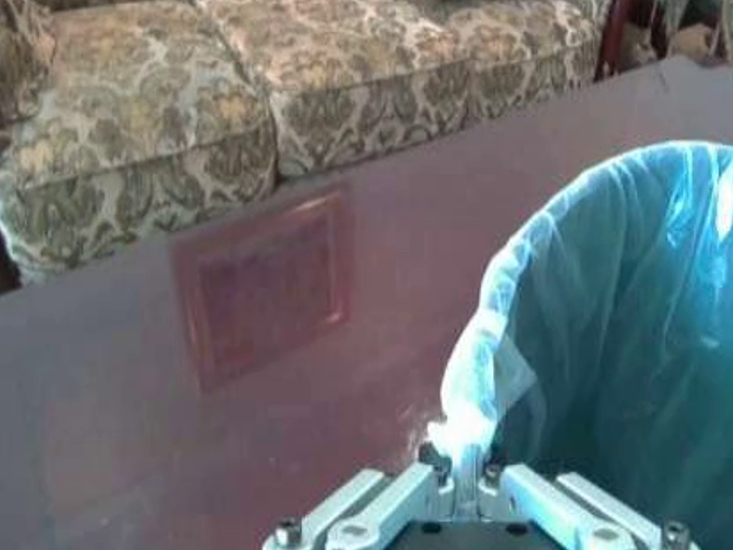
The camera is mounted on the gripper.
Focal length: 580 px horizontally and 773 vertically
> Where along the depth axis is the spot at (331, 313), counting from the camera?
77.6 cm
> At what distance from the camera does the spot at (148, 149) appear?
120.1 cm
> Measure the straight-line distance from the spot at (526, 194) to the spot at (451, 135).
19.0 cm
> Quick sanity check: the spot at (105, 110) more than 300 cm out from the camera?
No
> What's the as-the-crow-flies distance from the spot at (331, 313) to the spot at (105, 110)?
69.7 cm
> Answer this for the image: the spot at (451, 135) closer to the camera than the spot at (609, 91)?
Yes
